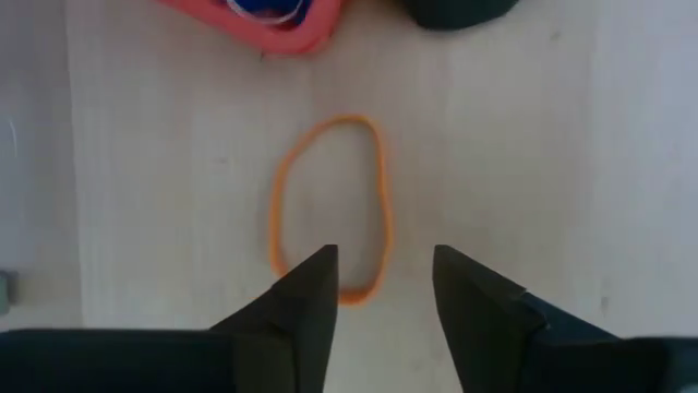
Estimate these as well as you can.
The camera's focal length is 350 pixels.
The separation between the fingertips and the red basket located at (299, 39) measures 0.068 meters.
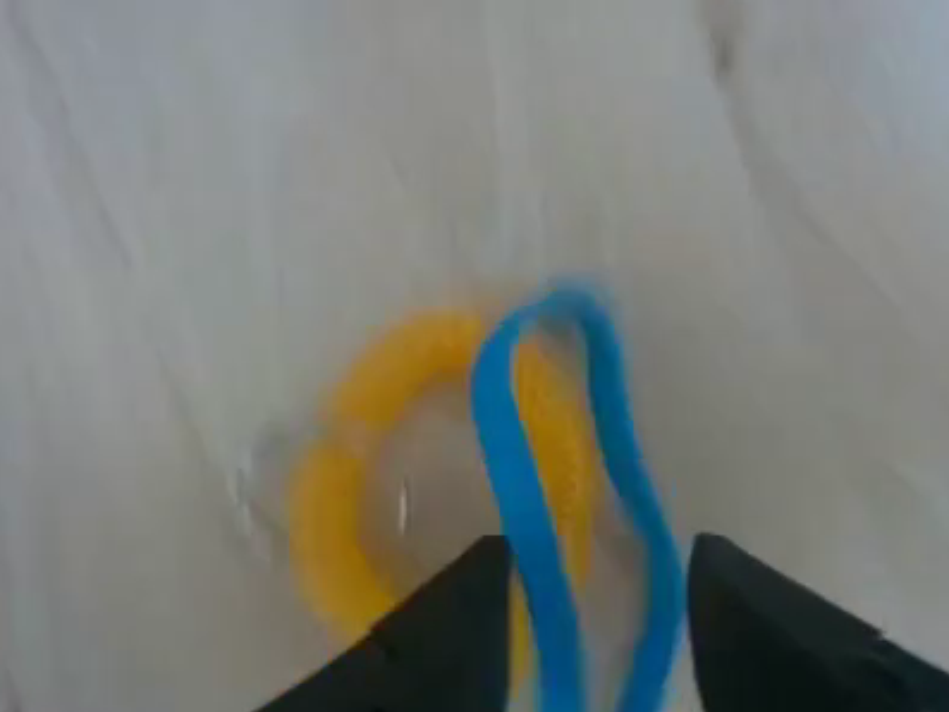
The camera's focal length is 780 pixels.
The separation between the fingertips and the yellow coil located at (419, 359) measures 0.042 meters.
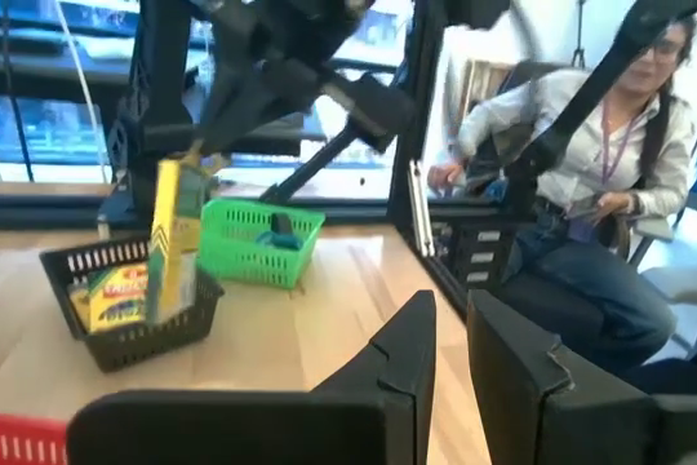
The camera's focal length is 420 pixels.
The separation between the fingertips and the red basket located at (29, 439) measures 0.285 meters.
